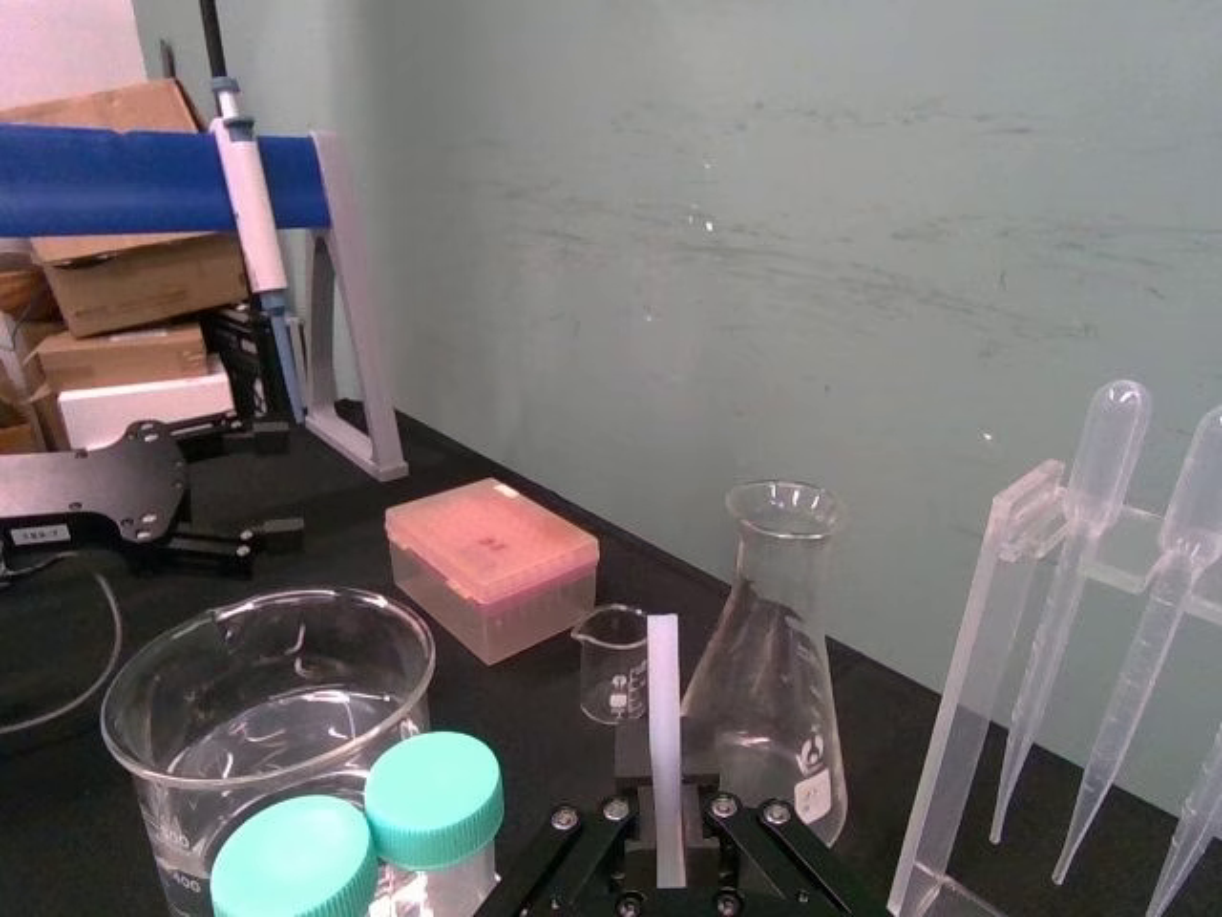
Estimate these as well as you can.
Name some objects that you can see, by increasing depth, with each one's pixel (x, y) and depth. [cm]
teal-capped bottle: [308, 854]; 16.6 cm
teal-capped bottle: [434, 801]; 18.2 cm
plastic transfer pipette: [1190, 533]; 18.4 cm
plastic transfer pipette: [1117, 417]; 18.7 cm
clear acrylic pipette rack: [1026, 526]; 20.3 cm
small glass beaker: [231, 713]; 26.4 cm
glass Erlenmeyer flask: [758, 698]; 29.0 cm
small glass beaker: [613, 637]; 39.4 cm
pink plastic box: [503, 574]; 41.3 cm
brown cardboard box: [65, 362]; 148.9 cm
white box: [92, 417]; 149.8 cm
brown cardboard box: [100, 283]; 155.7 cm

